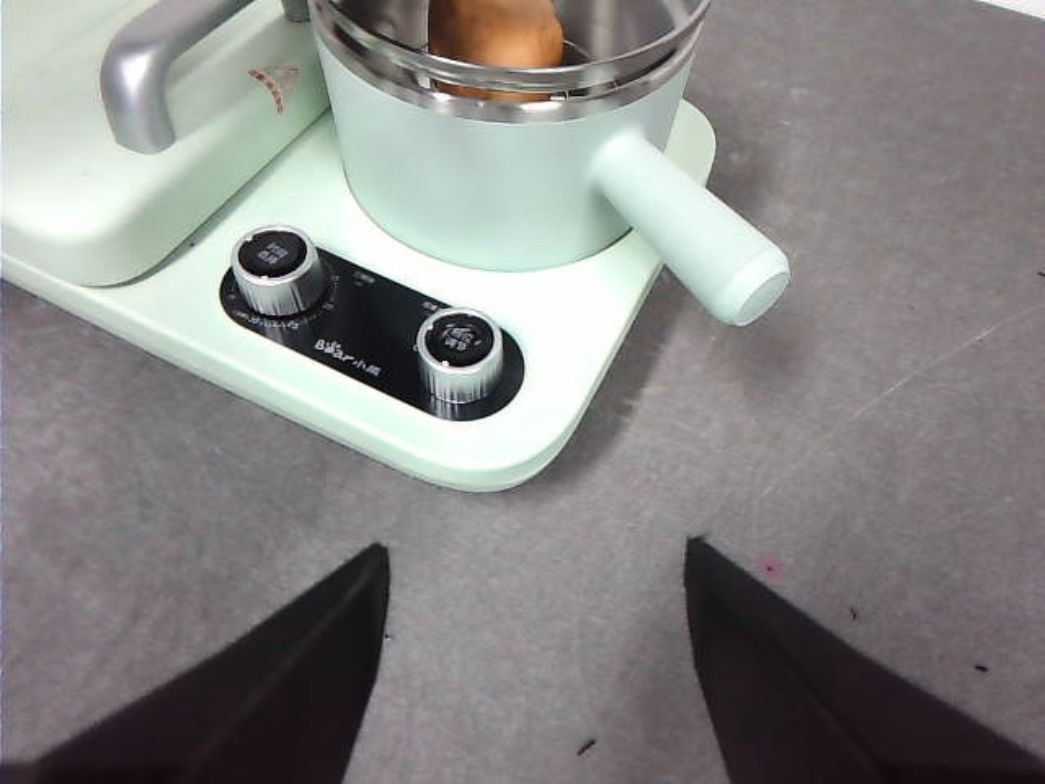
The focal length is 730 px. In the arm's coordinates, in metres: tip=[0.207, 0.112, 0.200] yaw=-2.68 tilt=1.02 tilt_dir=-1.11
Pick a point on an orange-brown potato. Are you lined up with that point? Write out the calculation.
Orange-brown potato: at (493, 30)
Where the gripper would land if lowered straight down: (532, 775)
Gap right in the image ~ -0.019 m
Gap up in the image ~ 0.235 m
Image right, in the arm's axes = (cos(yaw), sin(yaw)) = (cos(-2.68), sin(-2.68)) = (-0.895, -0.445)
Image up, in the arm's axes = (-sin(yaw), cos(yaw)) = (0.445, -0.895)
Move = gap right * image right + gap up * image up = -0.019 * (-0.895, -0.445) + 0.235 * (0.445, -0.895) = (0.122, -0.202) m
Target = tip + move = (0.207, 0.112) + (0.122, -0.202) = (0.329, -0.090) m
Distance to move = sqrt(0.122**2 + (-0.202)**2) = 0.236 m
Lined up (within 0.02 m)? 0.236 >= 0.02, so no
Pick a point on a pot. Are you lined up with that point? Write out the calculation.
Pot: at (492, 164)
Where the gripper would land if lowered straight down: (532, 775)
Gap right in the image ~ -0.019 m
Gap up in the image ~ 0.182 m
Image right, in the arm's axes = (cos(yaw), sin(yaw)) = (cos(-2.68), sin(-2.68)) = (-0.895, -0.445)
Image up, in the arm's axes = (-sin(yaw), cos(yaw)) = (0.445, -0.895)
Move = gap right * image right + gap up * image up = -0.019 * (-0.895, -0.445) + 0.182 * (0.445, -0.895) = (0.098, -0.154) m
Target = tip + move = (0.207, 0.112) + (0.098, -0.154) = (0.305, -0.042) m
Distance to move = sqrt(0.098**2 + (-0.154)**2) = 0.183 m
Lined up (within 0.02 m)? 0.183 >= 0.02, so no
